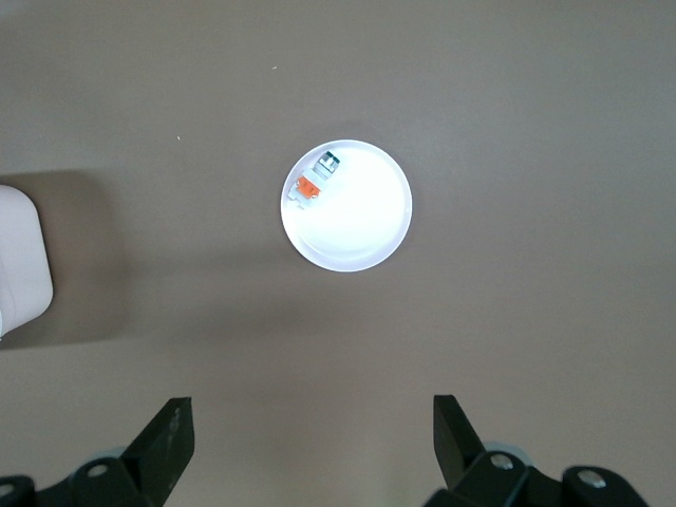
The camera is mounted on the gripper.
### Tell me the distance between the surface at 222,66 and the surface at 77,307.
16.4 inches

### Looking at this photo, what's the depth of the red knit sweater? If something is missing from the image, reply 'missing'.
missing

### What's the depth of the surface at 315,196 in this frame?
22.0 inches

